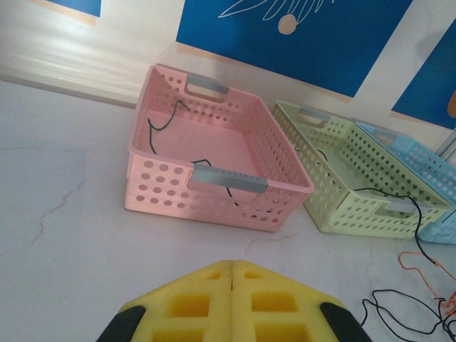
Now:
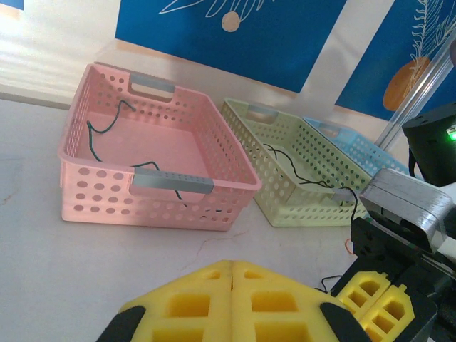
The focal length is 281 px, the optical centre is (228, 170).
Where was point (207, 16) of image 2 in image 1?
[264, 19]
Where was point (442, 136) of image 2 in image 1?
moved
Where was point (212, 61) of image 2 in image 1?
[266, 64]
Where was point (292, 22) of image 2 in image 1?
[351, 24]
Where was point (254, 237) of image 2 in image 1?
[301, 241]
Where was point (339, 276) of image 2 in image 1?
[391, 290]
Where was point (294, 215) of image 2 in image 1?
[345, 222]
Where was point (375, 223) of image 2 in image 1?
moved
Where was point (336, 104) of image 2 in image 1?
[393, 110]
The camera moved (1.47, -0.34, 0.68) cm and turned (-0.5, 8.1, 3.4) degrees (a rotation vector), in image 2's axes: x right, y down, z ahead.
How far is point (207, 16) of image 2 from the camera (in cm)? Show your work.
In image 1: (264, 19)
Lens distortion: small
Corrected for the turn = (264, 19) rotated by (0.5, -8.1, -3.4) degrees = (215, 16)
Parallax in x = 215 − 207 = 8 px, too small to triangulate
Depth by eye ≈ 49.3 cm
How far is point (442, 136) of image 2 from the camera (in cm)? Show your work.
In image 1: it moved, so can't triangulate
Depth by eye ≈ 20.6 cm
